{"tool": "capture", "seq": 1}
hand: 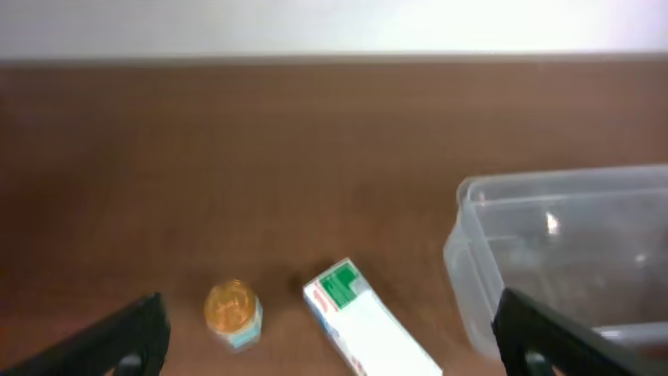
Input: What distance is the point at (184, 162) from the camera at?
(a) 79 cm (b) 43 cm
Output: b
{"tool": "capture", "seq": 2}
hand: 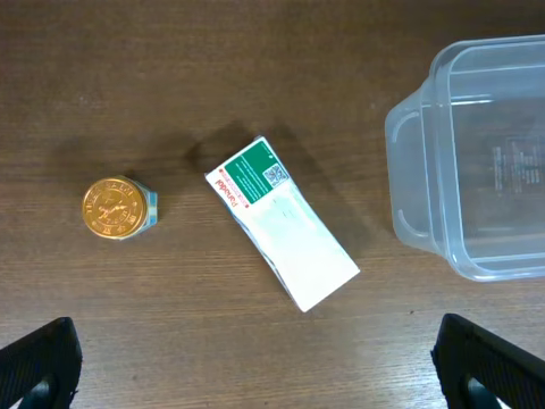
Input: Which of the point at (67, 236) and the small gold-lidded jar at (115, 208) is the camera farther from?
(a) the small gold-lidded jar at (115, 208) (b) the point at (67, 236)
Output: b
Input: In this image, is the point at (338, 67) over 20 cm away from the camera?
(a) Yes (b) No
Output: a
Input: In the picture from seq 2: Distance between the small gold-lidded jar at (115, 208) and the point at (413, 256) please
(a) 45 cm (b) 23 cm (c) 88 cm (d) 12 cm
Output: b
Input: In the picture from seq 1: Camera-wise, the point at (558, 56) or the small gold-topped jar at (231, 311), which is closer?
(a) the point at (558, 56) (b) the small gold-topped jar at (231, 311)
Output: b
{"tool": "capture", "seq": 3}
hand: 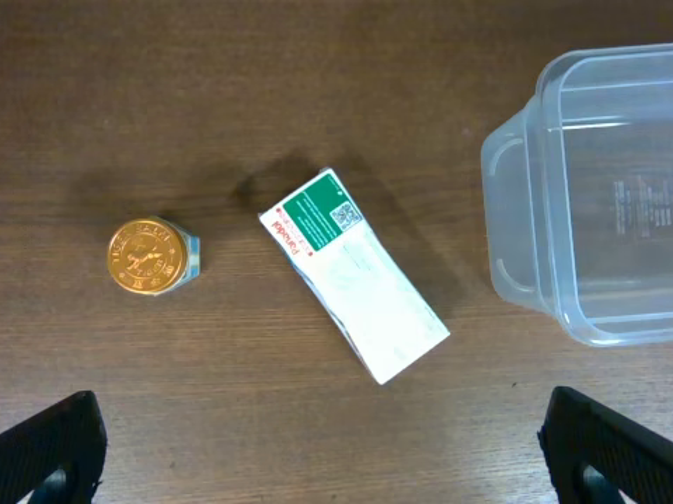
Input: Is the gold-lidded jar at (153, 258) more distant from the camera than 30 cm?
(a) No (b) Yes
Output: a
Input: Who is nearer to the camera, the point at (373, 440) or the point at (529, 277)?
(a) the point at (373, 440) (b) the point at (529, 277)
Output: b
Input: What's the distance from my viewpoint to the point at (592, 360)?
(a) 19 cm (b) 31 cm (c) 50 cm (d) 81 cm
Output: b
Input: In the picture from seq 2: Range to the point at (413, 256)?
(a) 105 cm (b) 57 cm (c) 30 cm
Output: c
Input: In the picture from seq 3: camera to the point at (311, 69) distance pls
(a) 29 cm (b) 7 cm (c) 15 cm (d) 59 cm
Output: a
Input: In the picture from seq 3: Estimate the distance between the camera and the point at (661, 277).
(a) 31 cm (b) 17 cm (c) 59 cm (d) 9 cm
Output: a
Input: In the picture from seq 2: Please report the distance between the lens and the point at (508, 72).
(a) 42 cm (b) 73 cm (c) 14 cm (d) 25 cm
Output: d
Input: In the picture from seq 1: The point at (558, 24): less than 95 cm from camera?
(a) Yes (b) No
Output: a
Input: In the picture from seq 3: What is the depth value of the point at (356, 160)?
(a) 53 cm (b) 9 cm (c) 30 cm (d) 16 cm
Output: c
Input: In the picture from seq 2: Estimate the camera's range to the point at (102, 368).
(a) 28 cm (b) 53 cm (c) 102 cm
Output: a
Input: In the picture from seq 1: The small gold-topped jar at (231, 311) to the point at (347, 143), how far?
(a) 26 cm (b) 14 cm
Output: a
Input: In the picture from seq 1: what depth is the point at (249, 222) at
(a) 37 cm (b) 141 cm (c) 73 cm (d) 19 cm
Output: a
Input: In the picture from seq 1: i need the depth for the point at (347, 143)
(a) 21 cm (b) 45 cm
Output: b
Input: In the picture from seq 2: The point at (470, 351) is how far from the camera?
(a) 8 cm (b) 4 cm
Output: a
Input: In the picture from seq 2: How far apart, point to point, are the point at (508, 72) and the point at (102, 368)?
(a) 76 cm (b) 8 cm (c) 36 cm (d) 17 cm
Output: c
